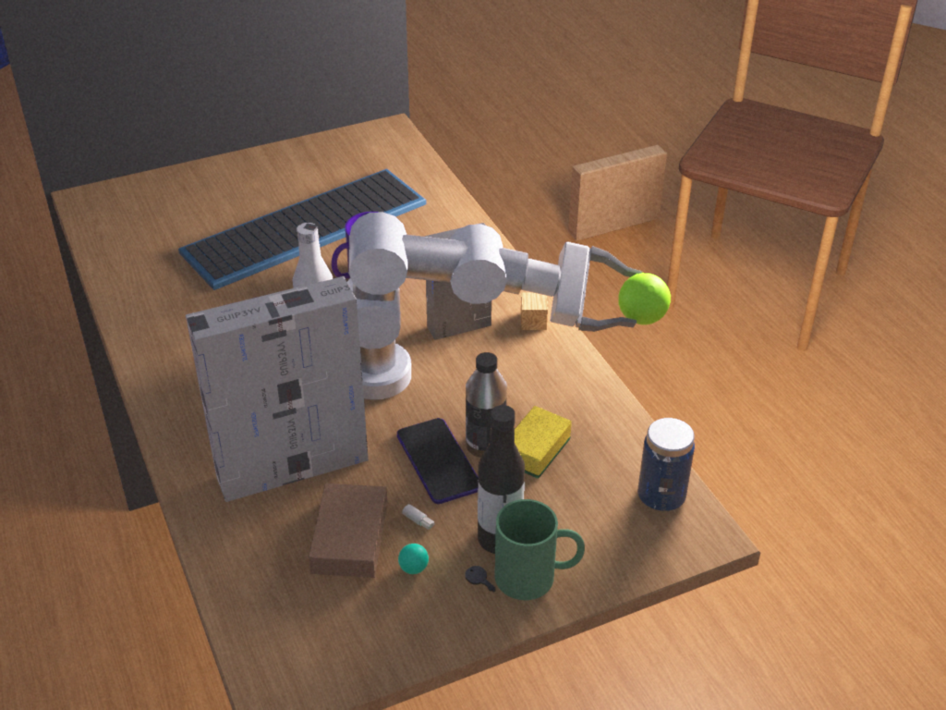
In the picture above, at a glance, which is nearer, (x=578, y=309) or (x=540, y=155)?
(x=578, y=309)

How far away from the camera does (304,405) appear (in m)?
1.666

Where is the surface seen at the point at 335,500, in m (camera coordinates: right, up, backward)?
(-0.186, -0.197, -1.678)

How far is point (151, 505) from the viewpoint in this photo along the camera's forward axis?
2.889 meters

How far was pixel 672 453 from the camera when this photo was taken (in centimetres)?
163.3

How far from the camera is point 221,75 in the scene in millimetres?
2304

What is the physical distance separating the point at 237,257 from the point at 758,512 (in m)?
1.411

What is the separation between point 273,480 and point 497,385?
0.340m

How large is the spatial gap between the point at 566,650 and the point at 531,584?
106.9 cm

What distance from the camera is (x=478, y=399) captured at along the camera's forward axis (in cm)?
171.5

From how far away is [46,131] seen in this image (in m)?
2.227

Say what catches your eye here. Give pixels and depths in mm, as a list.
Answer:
- plug (418,517): 1684 mm
- phone (438,460): 1771 mm

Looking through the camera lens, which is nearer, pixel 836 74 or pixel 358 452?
pixel 358 452

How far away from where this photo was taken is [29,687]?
8.249 ft

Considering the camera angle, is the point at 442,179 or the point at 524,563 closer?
the point at 524,563

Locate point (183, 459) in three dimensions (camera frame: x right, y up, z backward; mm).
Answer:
(-417, -150, -1783)

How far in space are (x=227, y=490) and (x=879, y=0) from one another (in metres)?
2.185

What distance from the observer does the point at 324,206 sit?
7.356 feet
